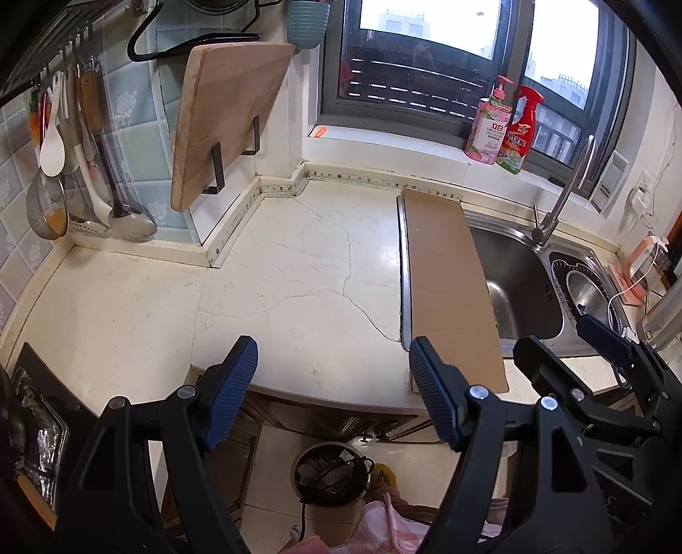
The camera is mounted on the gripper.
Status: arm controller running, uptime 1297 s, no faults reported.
Input: Figure out whether pixel [451, 312] or pixel [447, 186] is nearer the camera.
Output: That would be pixel [451, 312].
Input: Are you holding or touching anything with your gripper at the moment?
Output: No, nothing is in my grippers, and they are just hovering near the counter.
Input: The long brown cardboard strip at [452, 290] and the round trash bin at [330, 473]: how much farther off is the second one?
Output: Around 261 mm, I think.
Input: Which is nearer to the camera, would you say: the cutting board at [225, 124] or pixel [434, 208]?
Output: The cutting board at [225, 124], I think.
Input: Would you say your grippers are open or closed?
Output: They look open.
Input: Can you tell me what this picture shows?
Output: It shows a kitchen corner with a pale, cracked countertop, a metal sink below a window, utensils hanging on a tiled wall, and black robot arms in the foreground.
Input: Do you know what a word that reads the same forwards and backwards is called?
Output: It is called a palindrome.
Input: What distance separates the spot at [318, 132] from the camera?
Output: Its depth is about 669 mm.
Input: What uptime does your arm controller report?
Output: My arm controller reports an uptime of 1297 s.
